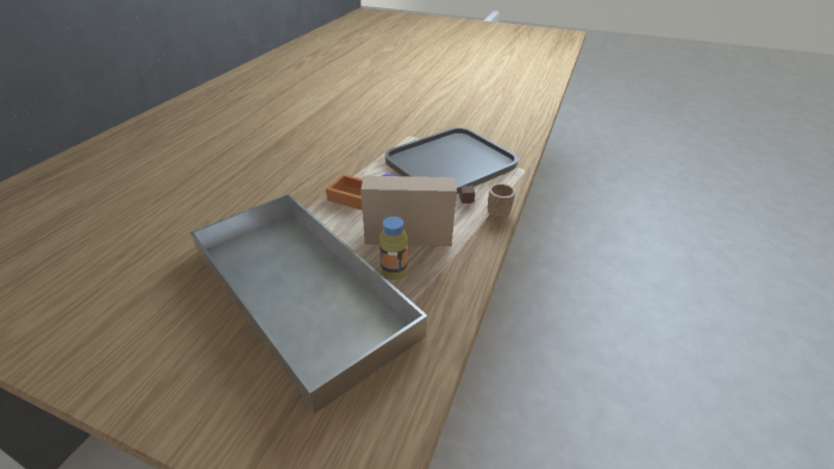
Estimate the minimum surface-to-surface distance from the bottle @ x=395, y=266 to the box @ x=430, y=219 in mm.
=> 40 mm.
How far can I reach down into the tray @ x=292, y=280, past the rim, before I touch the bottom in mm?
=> 40 mm.
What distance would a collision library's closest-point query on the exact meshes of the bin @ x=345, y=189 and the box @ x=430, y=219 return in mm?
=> 60 mm.
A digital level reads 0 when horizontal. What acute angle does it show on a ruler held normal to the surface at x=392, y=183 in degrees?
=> 89°.
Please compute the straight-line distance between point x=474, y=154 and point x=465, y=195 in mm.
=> 192 mm.
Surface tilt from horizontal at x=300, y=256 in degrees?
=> 0°.
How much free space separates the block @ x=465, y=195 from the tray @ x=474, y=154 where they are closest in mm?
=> 10 mm.
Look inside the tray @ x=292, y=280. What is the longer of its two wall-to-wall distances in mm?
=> 362 mm.
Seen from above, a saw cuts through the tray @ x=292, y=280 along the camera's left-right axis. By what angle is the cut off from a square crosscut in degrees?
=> 42°.
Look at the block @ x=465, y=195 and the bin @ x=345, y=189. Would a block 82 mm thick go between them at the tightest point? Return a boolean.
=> True
